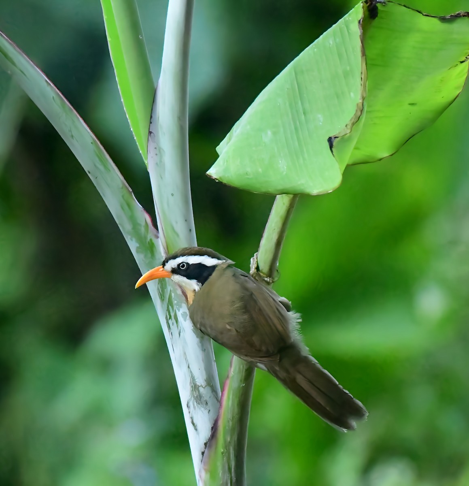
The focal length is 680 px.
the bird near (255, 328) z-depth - 51.6 cm
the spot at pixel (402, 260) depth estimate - 70.5 cm
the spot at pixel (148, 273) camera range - 52.3 cm
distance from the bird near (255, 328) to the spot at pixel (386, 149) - 16.3 cm
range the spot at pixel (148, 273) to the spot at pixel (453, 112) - 37.2 cm
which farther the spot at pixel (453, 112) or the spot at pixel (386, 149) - The spot at pixel (453, 112)
